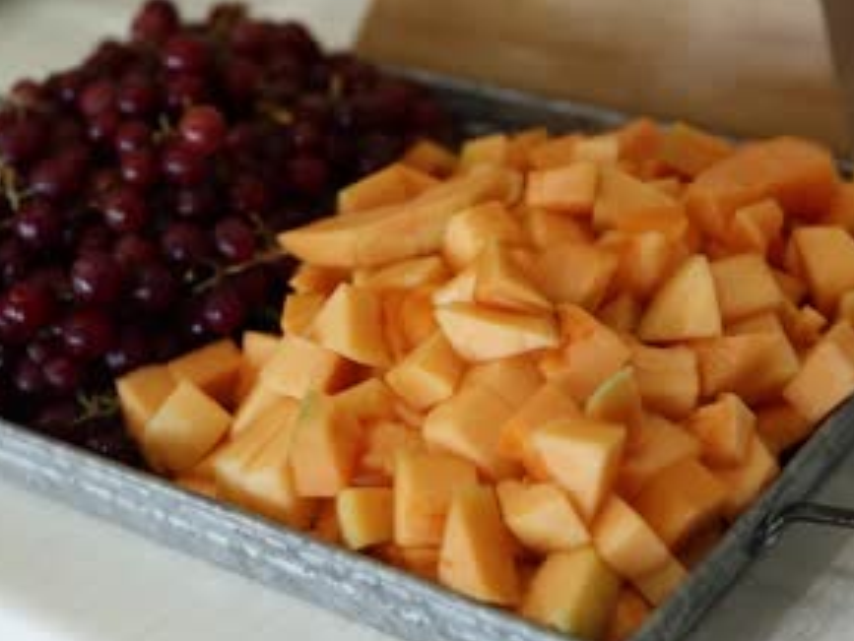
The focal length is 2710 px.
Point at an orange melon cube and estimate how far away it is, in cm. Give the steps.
Position in the image: (477, 547)
Opposite edges: (465, 488), (489, 601)
Size in the image = √((489 - 465)² + (601 - 488)²) = 116 px
Actual size ≈ 3.8 cm
Distance from the camera = focal length × actual size / size in the image = 2710 × 3.8 / 116 = 88.8 cm
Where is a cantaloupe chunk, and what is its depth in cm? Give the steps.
Position in the image: (397, 223)
Opposite edges: (294, 255), (521, 181)
Size in the image = √((521 - 294)² + (255 - 181)²) = 239 px
Actual size ≈ 9.0 cm
Distance from the camera = focal length × actual size / size in the image = 2710 × 9.0 / 239 = 102.1 cm
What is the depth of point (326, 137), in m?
1.143
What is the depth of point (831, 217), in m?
1.044
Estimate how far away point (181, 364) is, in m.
1.025
